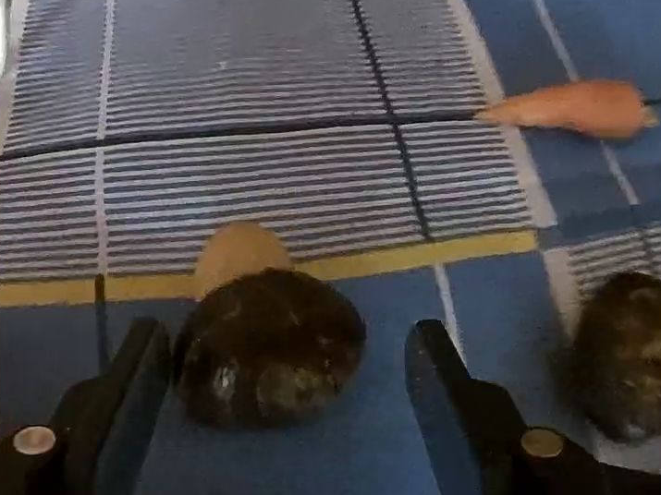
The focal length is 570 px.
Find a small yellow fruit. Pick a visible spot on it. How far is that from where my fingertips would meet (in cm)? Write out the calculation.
Where the fingertips would meet: at (283, 328), depth ~ 13.1 cm
Small yellow fruit: at (240, 247), depth ~ 13.8 cm
Ahead = object depth - fingertip depth = 13.8 - 13.1 = 0.7 cm
Right of the fingertips ~ -1.0 cm
Down from the fingertips ~ -1.8 cm
Straight-line distance = sqrt(ahead**2 + right**2 + down**2) = sqrt(0.7**2 + (-1.0)**2 + (-1.8)**2) = 2.2 cm
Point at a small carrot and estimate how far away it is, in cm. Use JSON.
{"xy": [590, 106], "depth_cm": 17.1}
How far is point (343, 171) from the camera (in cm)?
17.0
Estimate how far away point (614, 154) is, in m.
0.176
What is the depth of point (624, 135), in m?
0.172
